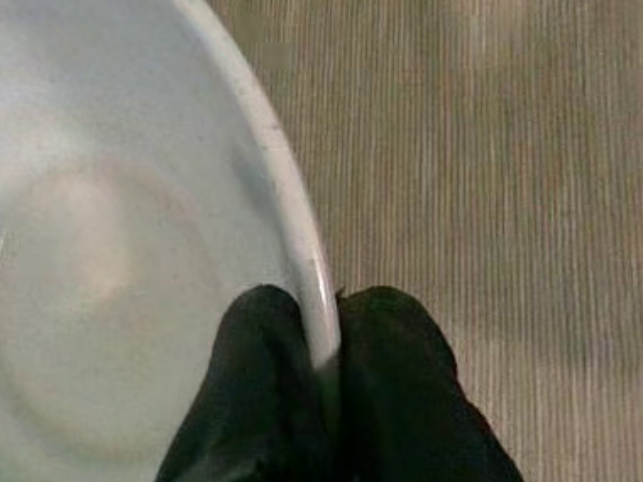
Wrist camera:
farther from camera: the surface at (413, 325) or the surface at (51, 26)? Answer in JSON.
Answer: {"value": "surface at (51, 26)"}
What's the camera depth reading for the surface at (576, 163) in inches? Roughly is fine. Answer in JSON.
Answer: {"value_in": 7}
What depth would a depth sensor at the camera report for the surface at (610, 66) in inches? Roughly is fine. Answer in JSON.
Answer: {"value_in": 7}
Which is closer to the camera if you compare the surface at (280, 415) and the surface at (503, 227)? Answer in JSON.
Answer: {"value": "surface at (280, 415)"}
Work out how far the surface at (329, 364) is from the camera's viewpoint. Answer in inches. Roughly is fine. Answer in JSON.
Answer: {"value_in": 3}
